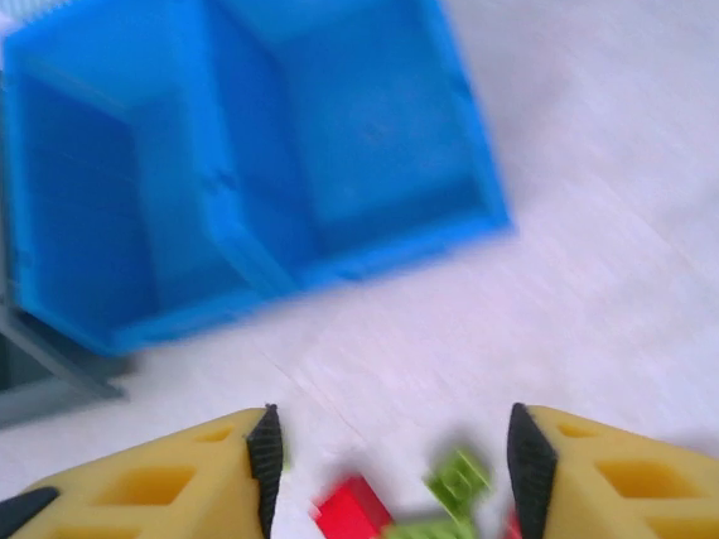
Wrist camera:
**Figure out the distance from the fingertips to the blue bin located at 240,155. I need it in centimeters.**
24 cm

